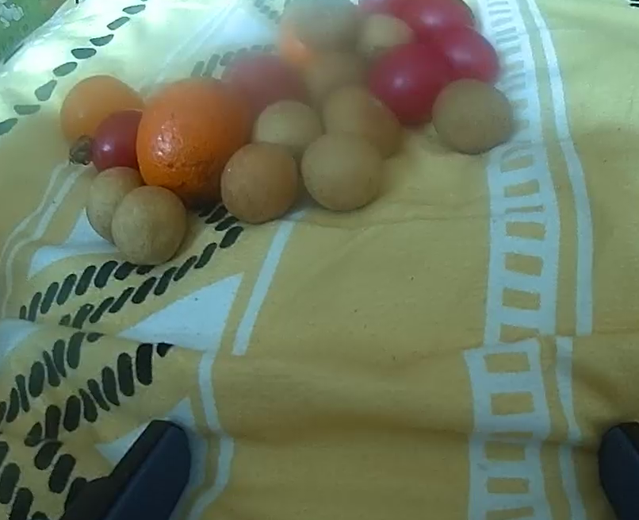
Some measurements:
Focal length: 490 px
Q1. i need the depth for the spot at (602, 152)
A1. Around 12.1 cm.

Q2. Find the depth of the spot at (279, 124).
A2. Roughly 14.7 cm.

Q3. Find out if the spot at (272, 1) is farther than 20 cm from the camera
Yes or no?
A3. yes

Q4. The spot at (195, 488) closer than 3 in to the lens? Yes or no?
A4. no

